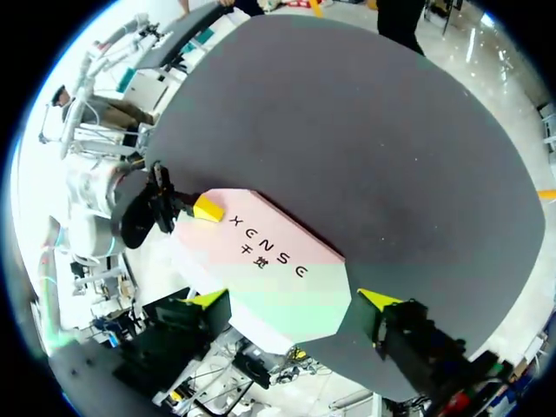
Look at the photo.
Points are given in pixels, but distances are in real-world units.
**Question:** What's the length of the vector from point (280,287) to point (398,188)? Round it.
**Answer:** 23 cm

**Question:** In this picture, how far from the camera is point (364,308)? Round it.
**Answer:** 9 cm

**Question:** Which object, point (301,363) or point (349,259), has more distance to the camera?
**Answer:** point (301,363)

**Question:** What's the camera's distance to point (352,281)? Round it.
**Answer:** 29 cm

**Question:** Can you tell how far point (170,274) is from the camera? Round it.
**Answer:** 159 cm

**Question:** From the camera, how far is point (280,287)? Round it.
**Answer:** 20 cm

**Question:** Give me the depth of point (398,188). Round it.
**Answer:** 26 cm

